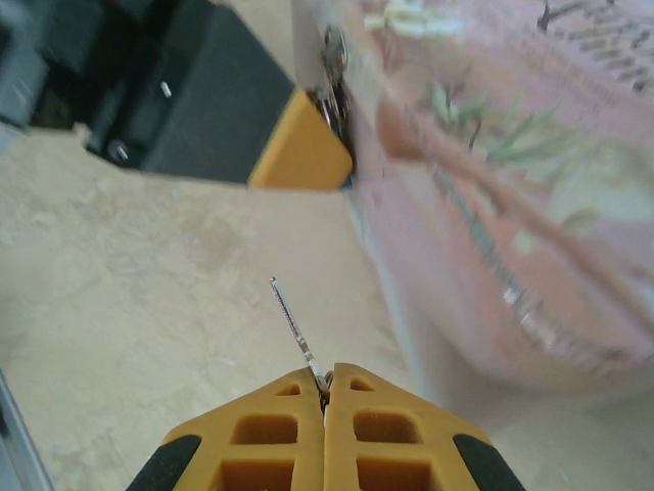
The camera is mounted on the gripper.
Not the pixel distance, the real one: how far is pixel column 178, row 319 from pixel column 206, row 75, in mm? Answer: 218 mm
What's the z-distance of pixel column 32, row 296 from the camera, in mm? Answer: 371 mm
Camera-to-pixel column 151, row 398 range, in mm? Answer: 275 mm
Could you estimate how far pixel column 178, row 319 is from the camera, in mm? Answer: 297 mm
